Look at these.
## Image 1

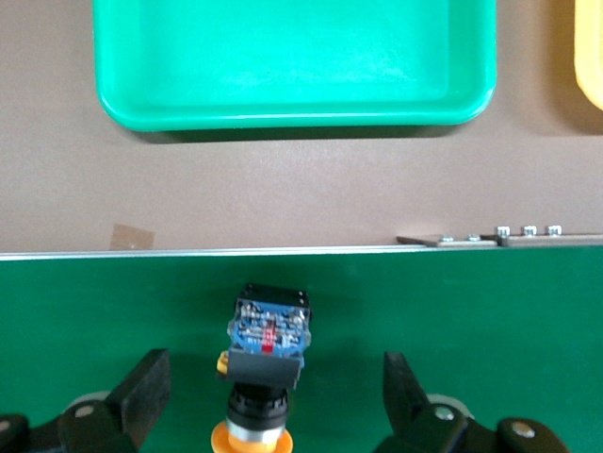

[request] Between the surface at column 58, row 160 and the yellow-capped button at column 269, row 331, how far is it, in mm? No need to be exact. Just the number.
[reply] 209
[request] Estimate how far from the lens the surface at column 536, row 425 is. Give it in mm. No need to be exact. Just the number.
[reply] 96
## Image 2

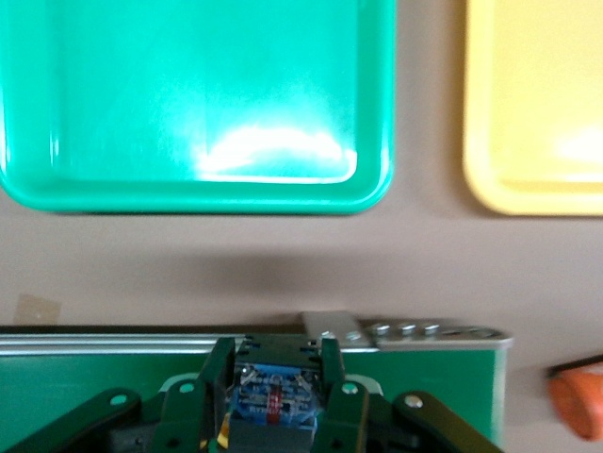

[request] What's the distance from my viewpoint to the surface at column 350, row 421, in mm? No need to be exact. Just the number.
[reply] 96
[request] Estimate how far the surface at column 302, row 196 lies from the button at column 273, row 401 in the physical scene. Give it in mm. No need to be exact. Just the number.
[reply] 136
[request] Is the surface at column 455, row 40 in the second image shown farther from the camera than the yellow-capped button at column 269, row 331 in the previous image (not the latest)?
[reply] yes
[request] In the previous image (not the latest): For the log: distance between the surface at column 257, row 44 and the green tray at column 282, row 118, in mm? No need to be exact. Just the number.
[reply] 65
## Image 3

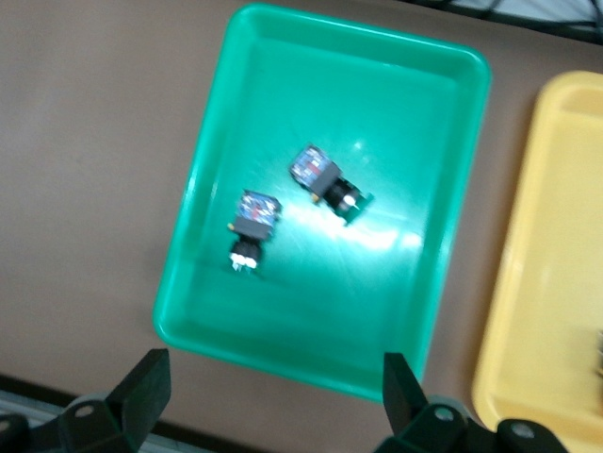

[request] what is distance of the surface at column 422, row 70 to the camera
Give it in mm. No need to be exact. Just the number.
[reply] 358
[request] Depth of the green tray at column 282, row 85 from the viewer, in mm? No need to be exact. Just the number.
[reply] 366
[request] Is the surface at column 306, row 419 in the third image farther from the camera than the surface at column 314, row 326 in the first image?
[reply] yes
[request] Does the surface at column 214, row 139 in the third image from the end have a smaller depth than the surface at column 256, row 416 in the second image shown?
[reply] no
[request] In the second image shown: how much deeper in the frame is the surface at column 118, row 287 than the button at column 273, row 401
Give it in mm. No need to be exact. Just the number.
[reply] 123
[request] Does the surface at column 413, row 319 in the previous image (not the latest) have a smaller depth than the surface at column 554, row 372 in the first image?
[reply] no
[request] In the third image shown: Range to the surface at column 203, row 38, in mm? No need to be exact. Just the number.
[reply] 373
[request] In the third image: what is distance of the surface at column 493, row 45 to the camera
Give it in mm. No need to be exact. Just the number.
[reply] 358
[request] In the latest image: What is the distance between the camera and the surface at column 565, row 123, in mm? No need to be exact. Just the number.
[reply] 350
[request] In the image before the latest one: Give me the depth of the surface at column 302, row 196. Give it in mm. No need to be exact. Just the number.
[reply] 241
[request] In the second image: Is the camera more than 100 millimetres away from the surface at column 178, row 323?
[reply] yes
